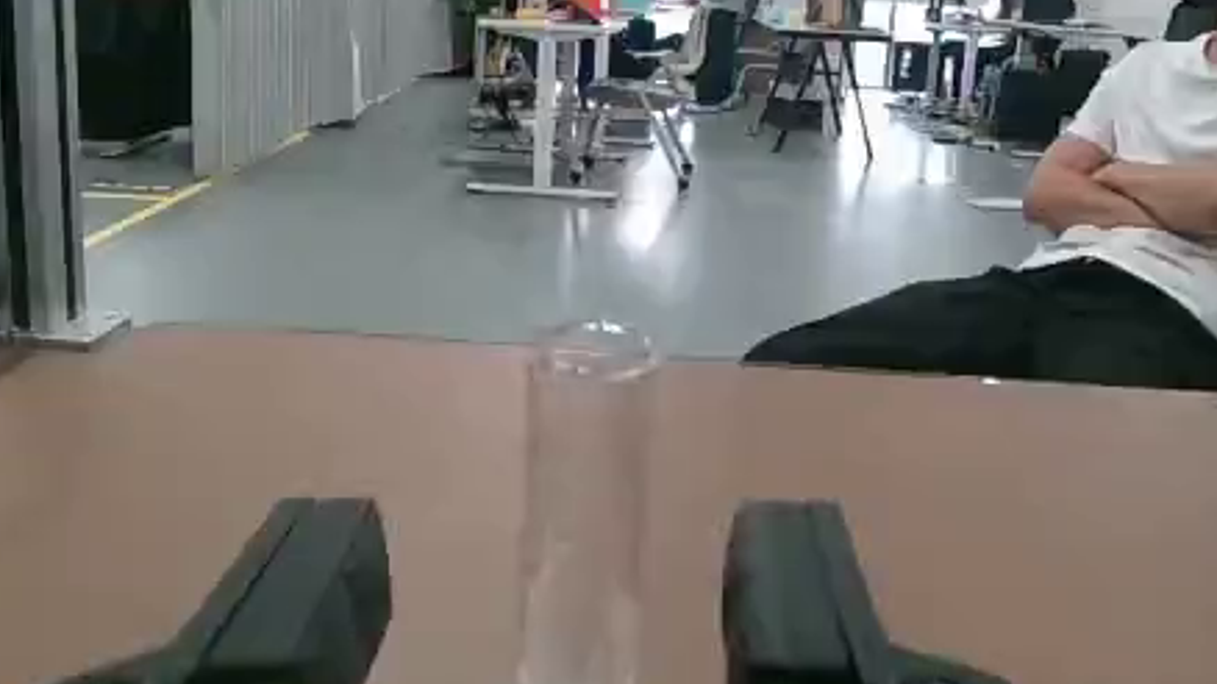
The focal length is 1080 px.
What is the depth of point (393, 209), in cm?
435.9
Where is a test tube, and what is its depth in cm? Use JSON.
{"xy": [595, 368], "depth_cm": 14.2}
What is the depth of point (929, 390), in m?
0.630
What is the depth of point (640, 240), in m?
4.084
